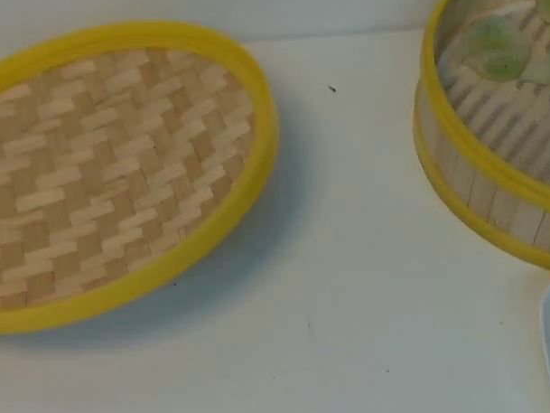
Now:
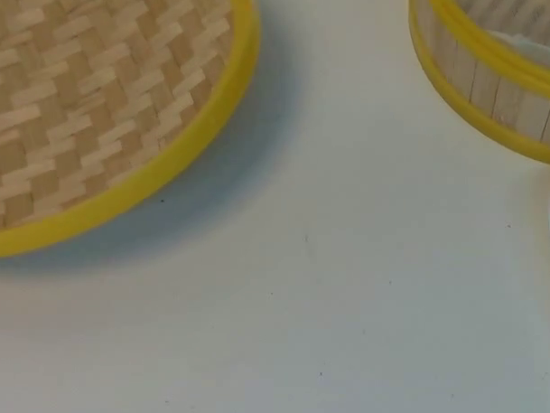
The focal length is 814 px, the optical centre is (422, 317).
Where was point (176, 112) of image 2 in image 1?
[196, 204]
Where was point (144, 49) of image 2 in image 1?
[167, 143]
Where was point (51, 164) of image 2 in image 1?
[73, 246]
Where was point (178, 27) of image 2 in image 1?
[201, 125]
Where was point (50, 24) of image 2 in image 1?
[78, 114]
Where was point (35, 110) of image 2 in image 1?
[60, 194]
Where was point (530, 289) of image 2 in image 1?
[520, 384]
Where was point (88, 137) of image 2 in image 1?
[110, 222]
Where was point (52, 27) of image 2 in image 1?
[82, 118]
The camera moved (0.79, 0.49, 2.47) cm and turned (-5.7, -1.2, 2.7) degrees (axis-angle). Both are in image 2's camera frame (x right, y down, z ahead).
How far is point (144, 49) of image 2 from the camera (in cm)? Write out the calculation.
Same point in image 1: (167, 143)
Lens distortion: small
Without the rotation = (167, 143) rotated by (5.7, 1.2, -2.7) degrees = (169, 70)
Parallax in x = 169 - 144 = 25 px
Pixels from centre = 169 - 422 = -253 px
Depth = (focal length * move right - pixels from centre * move ahead) / parallax = (814 * 0.79 - (-253) * 2.47) / 25 = (643.06 - (-624.91)) / 25 = 1267.97 / 25 = 50.7 cm
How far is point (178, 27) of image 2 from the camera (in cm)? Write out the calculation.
Same point in image 1: (201, 125)
Lens distortion: small
Without the rotation = (201, 125) rotated by (5.7, 1.2, -2.7) degrees = (202, 49)
Parallax in x = 202 - 178 = 24 px
Pixels from centre = 202 - 422 = -220 px
Depth = (focal length * move right - pixels from centre * move ahead) / parallax = (814 * 0.79 - (-220) * 2.47) / 24 = (643.06 - (-543.4)) / 24 = 1186.46 / 24 = 49.4 cm
